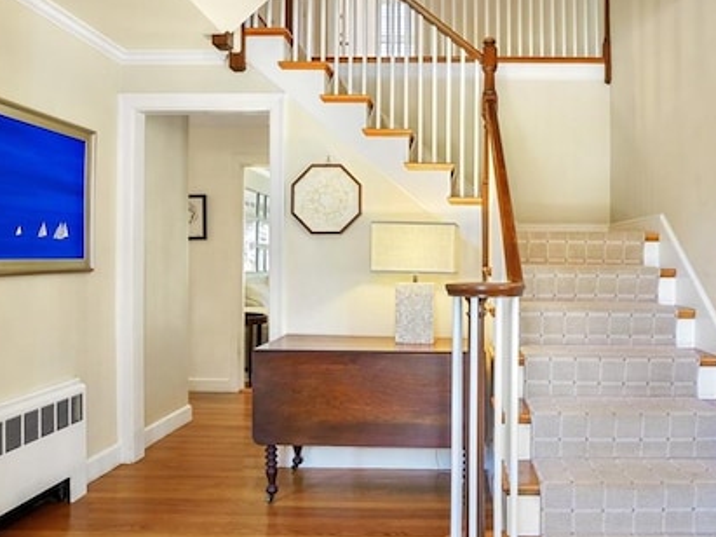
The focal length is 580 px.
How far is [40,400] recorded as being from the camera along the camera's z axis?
9.11 ft

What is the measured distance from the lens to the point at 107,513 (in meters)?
2.86

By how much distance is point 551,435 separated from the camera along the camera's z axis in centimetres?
221

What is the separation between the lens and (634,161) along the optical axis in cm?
348

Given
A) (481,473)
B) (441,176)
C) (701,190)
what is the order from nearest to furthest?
1. (481,473)
2. (701,190)
3. (441,176)

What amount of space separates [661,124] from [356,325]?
2038mm

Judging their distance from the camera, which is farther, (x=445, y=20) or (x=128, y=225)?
(x=445, y=20)

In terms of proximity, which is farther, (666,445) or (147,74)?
(147,74)

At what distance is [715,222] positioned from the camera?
2397 mm

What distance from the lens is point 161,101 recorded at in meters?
3.41

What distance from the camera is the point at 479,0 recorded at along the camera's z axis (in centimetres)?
448

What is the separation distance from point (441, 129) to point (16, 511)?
117 inches

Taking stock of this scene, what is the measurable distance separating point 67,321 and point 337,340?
1299 mm

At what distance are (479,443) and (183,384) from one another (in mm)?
3002

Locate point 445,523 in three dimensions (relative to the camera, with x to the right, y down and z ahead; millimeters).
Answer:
(390, 1116, 2552)

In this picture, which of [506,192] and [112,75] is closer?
[506,192]

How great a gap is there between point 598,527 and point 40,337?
2501 mm

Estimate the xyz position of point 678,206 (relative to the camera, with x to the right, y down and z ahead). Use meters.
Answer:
(1.66, -0.32, 2.81)

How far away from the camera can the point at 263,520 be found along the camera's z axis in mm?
2686

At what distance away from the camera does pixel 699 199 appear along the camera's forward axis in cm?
256

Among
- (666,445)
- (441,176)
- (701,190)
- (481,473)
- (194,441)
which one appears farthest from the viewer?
(194,441)

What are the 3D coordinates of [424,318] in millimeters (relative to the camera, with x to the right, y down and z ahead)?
(343, 250, 2926)

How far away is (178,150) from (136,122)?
0.64 m
